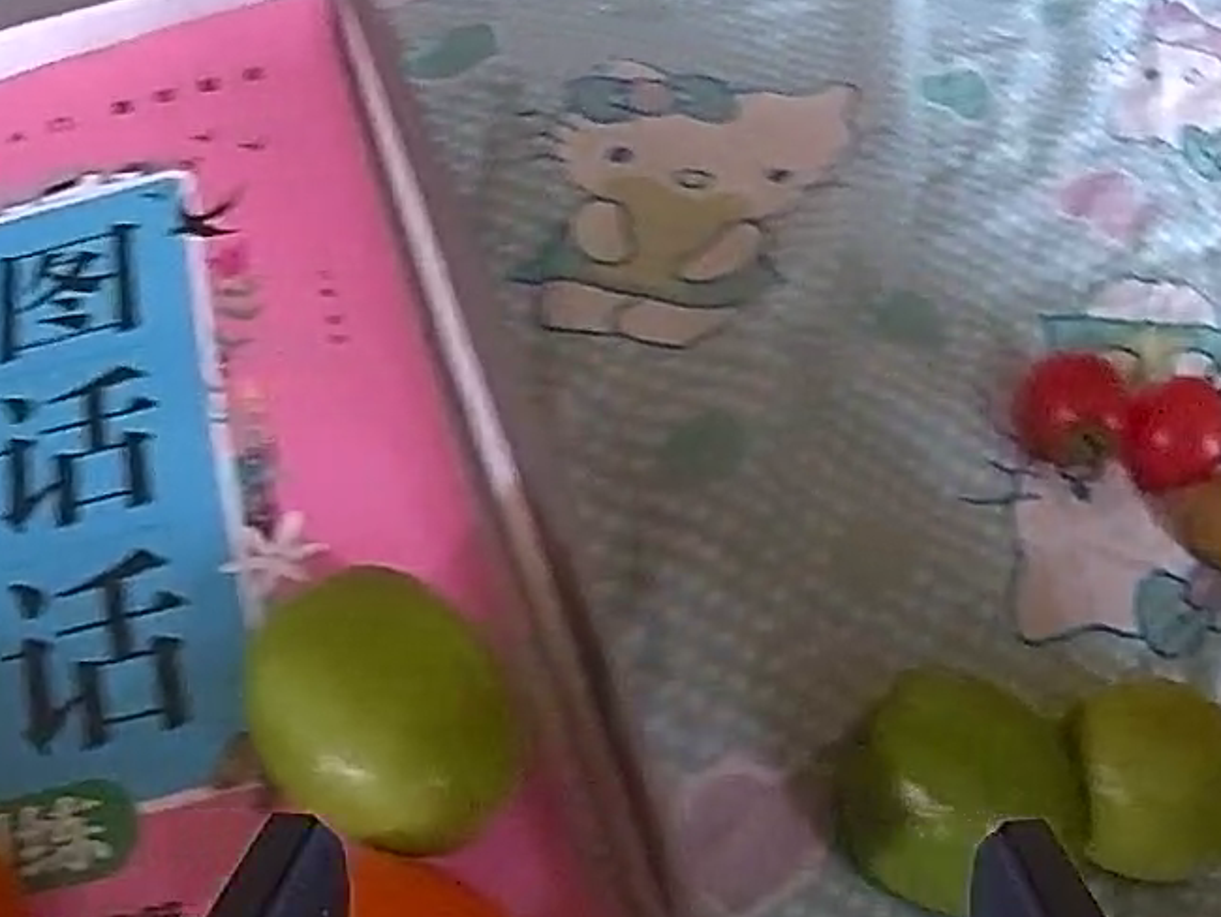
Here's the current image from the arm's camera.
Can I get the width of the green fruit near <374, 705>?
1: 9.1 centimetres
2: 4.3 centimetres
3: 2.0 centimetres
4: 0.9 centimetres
2
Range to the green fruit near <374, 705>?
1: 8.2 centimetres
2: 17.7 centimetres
2
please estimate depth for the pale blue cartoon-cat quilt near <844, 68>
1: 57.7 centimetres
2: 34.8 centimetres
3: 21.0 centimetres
2
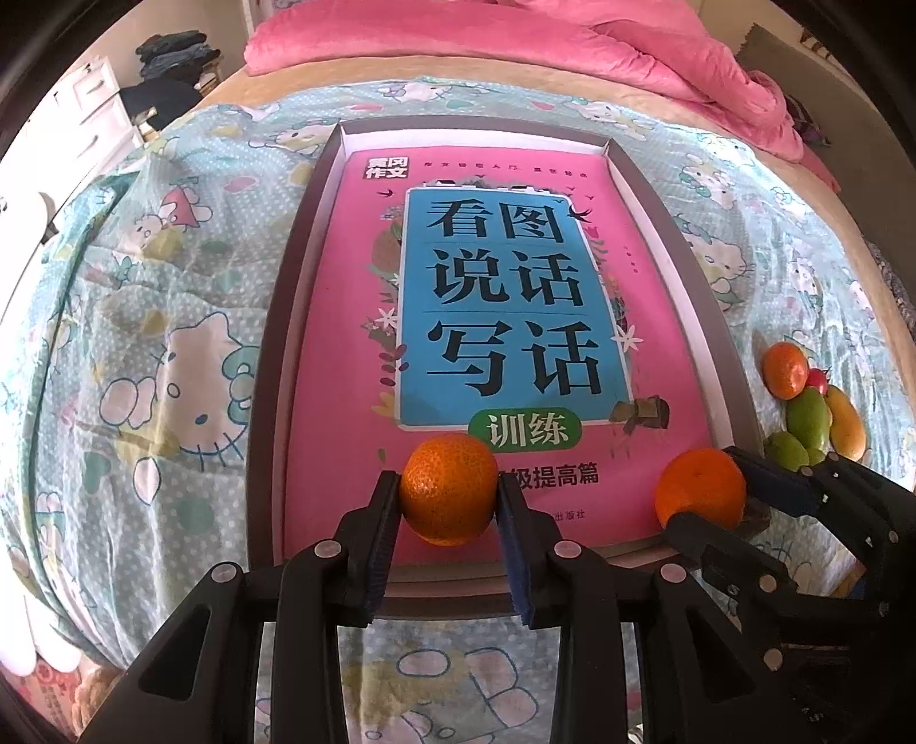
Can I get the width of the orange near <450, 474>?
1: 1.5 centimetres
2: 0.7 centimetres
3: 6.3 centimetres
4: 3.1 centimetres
4
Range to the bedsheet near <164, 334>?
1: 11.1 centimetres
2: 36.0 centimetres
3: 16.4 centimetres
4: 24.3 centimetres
3
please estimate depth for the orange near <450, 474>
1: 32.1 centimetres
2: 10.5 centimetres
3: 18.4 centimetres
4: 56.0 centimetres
2
